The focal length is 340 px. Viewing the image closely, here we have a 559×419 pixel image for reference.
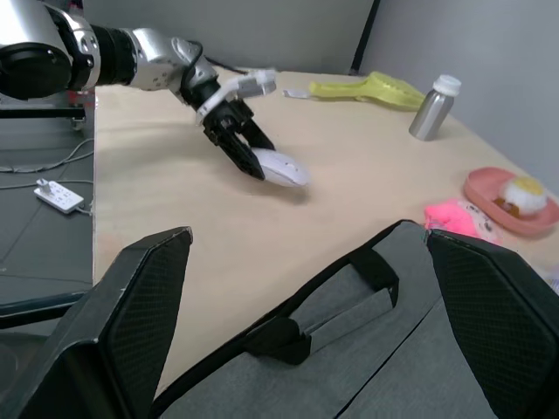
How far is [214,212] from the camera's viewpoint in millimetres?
395

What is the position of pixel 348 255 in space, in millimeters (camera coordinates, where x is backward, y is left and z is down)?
(-357, -71, 50)

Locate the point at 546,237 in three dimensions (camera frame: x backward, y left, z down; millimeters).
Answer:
(-527, -415, 48)

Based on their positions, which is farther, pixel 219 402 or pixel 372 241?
pixel 372 241

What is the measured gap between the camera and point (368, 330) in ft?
0.964

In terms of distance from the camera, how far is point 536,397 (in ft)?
0.201

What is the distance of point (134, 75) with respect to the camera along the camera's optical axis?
36.5 centimetres

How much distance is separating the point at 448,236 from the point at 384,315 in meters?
0.243

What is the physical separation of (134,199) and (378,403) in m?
0.311

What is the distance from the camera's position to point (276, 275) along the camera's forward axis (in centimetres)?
34.9

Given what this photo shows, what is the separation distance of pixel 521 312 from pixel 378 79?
2.461ft

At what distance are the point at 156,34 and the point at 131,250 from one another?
381mm

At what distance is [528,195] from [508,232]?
0.062 metres

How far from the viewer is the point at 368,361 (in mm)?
272

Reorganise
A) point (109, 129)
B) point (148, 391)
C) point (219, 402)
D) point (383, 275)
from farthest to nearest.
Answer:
point (109, 129)
point (383, 275)
point (219, 402)
point (148, 391)

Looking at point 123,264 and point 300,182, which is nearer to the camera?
point 123,264

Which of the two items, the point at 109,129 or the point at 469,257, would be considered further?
the point at 109,129

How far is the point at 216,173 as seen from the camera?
0.446m

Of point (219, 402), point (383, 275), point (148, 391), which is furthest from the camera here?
point (383, 275)

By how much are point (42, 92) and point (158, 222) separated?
156 millimetres

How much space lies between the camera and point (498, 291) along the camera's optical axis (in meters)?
0.070

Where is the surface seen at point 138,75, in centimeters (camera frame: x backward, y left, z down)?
(-36.7, 15.2, -14.2)

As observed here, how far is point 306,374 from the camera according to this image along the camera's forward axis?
250 millimetres
